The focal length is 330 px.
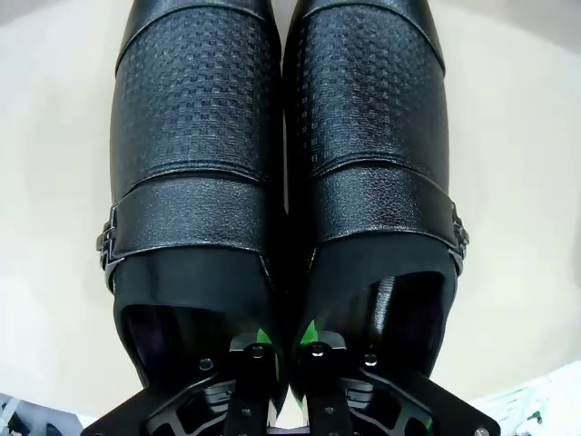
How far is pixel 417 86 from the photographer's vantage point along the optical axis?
0.121 metres

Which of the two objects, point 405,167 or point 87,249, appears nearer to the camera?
point 405,167

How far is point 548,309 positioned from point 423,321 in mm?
237

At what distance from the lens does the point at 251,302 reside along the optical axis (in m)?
0.096

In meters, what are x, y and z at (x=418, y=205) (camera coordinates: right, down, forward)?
(0.042, -0.006, 0.102)

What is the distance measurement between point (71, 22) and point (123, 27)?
40mm

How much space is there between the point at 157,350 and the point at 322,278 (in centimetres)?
6.9

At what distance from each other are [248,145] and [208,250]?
0.127ft

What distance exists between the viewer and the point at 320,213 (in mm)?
108

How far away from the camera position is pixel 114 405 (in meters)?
0.227

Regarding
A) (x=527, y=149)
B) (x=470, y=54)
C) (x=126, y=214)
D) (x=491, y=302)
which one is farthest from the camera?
(x=491, y=302)

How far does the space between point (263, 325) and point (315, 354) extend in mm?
19

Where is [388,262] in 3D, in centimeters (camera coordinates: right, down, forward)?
(2.9, 1.2, 9.4)

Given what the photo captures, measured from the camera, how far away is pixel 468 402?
0.263m

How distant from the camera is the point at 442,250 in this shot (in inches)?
3.87

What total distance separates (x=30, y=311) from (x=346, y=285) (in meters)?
0.247

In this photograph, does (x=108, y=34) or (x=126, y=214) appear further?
(x=108, y=34)

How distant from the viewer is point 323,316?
0.335ft

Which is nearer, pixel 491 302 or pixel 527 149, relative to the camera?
pixel 527 149

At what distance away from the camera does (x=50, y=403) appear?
22.5cm

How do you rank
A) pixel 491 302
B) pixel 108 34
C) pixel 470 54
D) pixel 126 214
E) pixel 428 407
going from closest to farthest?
pixel 428 407, pixel 126 214, pixel 108 34, pixel 470 54, pixel 491 302

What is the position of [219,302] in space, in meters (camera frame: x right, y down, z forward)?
(-0.020, 0.023, 0.091)

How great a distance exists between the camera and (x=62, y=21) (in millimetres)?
139
